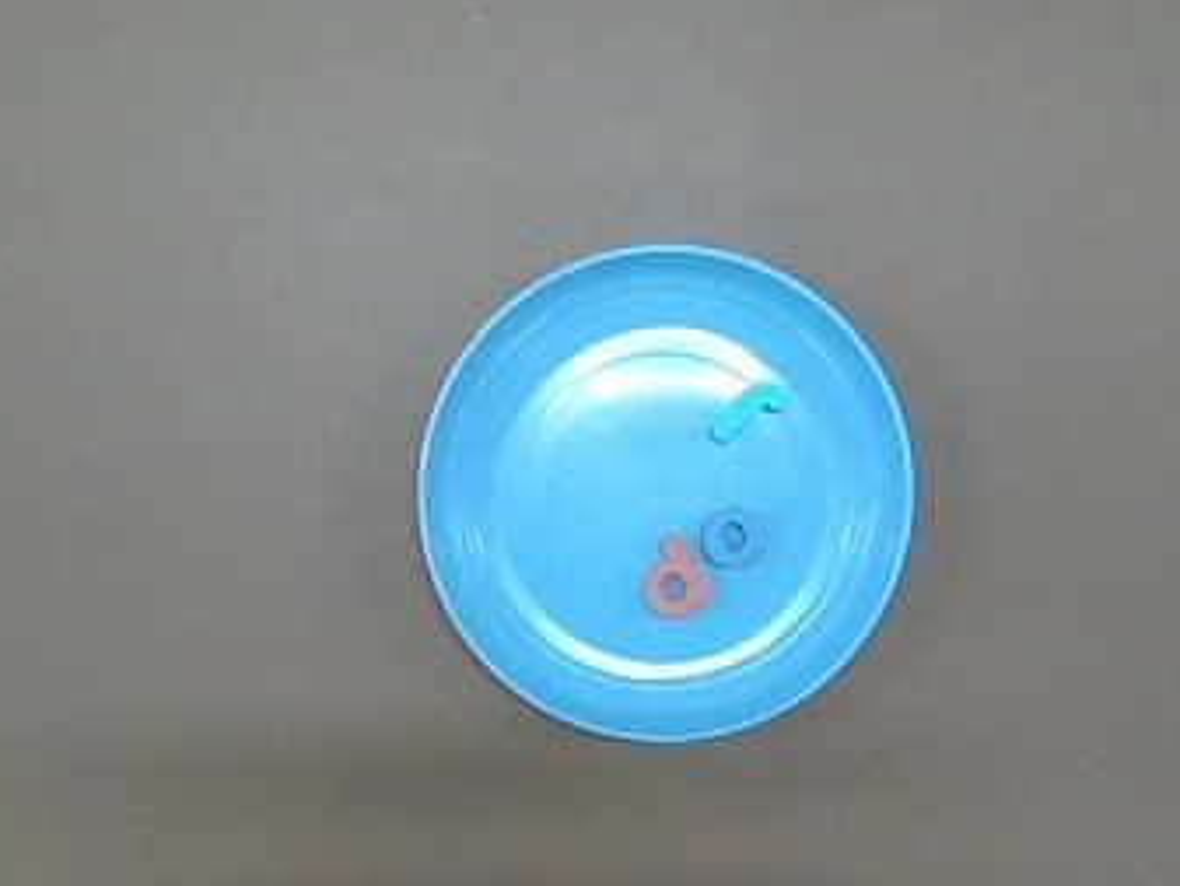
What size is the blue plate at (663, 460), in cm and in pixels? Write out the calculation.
Real size ≈ 19.7 cm
Edge pixels: (665, 246), (665, 740)
Apparent size = 740 - 246 = 494 px
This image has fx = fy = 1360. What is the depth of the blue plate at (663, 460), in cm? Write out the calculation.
Depth = focal length × real size / apparent size = 1360 × 19.7 / 494 = 54.2 cm
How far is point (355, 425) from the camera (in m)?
0.558
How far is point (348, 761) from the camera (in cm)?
57.6
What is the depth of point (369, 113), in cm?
54.2
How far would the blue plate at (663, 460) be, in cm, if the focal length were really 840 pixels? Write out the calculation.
Depth = focal length × real size / apparent size = 840 × 19.7 / 494 = 33.5 cm
